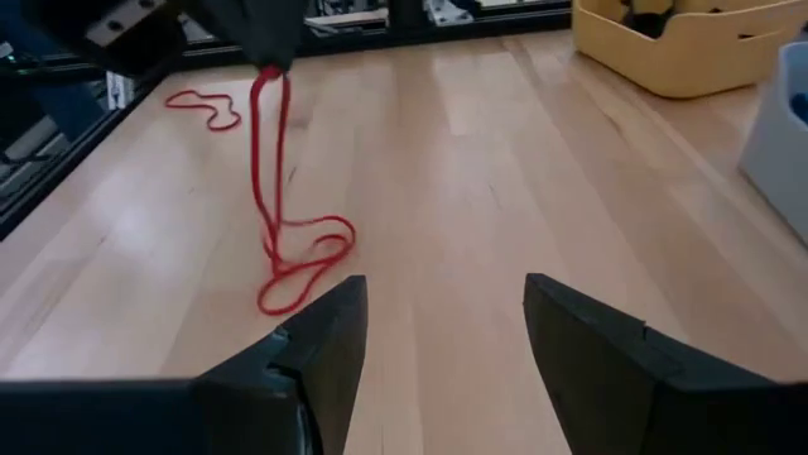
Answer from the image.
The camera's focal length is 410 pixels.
Prompt: Straight-line distance from the fingertips of the gripper to the yellow basket seen at x=711, y=56: at most 0.2 meters?
Response: No

Prompt: What's the horizontal direction, as seen in this image, that the grey basket seen at x=775, y=152 should be moved to line up with the gripper?
Response: Left

Prompt: If the robot picked up the yellow basket seen at x=711, y=56, which way would it have to carry it in the image to reach the grey basket seen at x=775, y=152, down or up?
Response: Down

